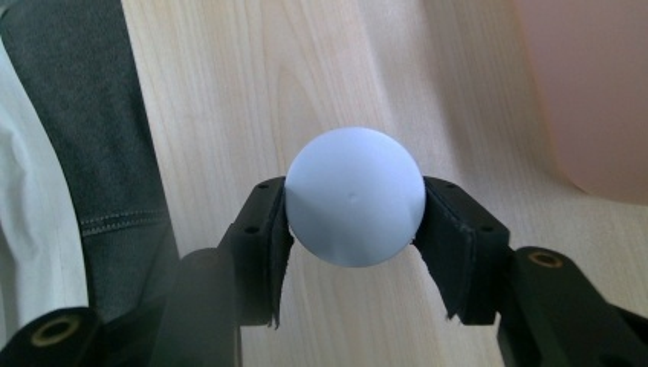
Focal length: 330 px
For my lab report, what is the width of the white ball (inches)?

1.5

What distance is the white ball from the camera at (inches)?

3.5

